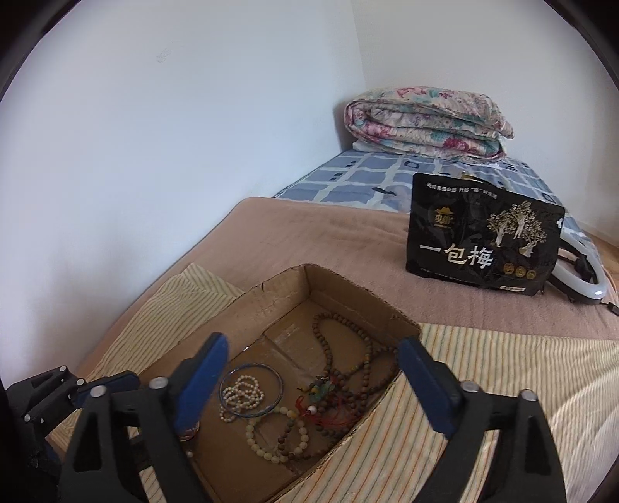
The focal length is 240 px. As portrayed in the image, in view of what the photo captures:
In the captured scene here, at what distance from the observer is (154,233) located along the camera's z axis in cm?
39.8

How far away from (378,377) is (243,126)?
61.4 cm

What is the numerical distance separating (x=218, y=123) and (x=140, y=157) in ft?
0.689

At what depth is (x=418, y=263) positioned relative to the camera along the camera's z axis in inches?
12.66

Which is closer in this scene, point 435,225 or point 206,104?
point 435,225

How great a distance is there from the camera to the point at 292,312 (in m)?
0.298

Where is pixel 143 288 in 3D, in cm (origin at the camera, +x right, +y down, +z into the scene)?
(-34.3, 3.9, 39.7)

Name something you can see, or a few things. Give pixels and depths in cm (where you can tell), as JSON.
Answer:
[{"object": "white ring light", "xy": [578, 282]}, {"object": "open cardboard box", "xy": [271, 294], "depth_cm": 27.5}, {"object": "pale green bead bracelet", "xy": [271, 449]}, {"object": "dark bangle", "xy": [252, 390]}, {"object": "black snack bag", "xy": [480, 240], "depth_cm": 25.7}, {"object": "folded floral quilt", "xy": [426, 124], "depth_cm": 76.7}]

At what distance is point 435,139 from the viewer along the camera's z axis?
0.785 metres

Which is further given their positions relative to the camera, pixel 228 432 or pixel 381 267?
pixel 381 267

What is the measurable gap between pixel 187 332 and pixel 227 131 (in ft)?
1.519

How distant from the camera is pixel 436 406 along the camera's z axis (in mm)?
69

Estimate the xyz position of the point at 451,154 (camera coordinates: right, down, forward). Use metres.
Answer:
(0.589, -0.482, 0.790)

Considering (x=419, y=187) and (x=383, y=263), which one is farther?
(x=383, y=263)

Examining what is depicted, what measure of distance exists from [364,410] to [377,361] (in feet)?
0.186

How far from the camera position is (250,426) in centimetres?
18.8

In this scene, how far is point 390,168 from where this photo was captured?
2.449 feet

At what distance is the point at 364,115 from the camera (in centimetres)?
85.2
